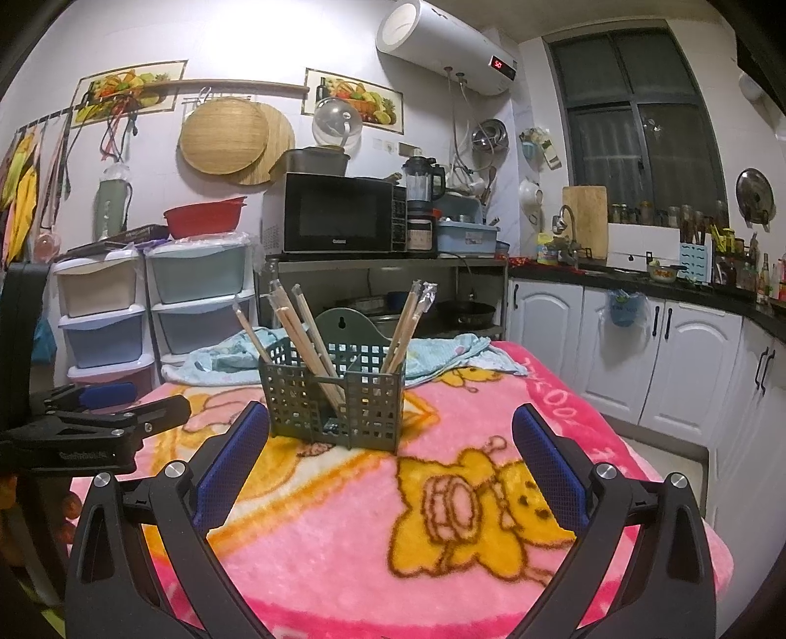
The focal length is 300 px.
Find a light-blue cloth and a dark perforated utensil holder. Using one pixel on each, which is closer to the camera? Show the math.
Light-blue cloth: pixel (230, 363), depth ≈ 56.0 cm
Dark perforated utensil holder: pixel (301, 411), depth ≈ 35.3 cm
Comparison: 35.3 < 56.0
Answer: dark perforated utensil holder
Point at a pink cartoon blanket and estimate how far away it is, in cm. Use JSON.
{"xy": [440, 540], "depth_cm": 21.0}
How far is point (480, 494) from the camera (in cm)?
26.5
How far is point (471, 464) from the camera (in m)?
0.315
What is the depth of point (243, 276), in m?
0.856
